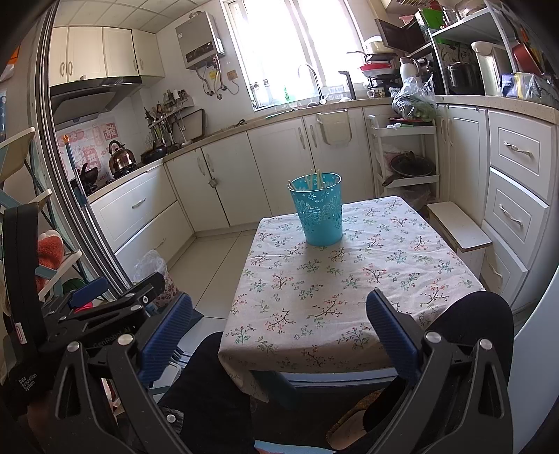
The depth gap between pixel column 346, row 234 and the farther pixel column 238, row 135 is 72.6 cm.
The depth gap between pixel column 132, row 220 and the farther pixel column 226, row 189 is 33.8 cm.
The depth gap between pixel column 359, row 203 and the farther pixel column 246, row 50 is 69.7 cm.
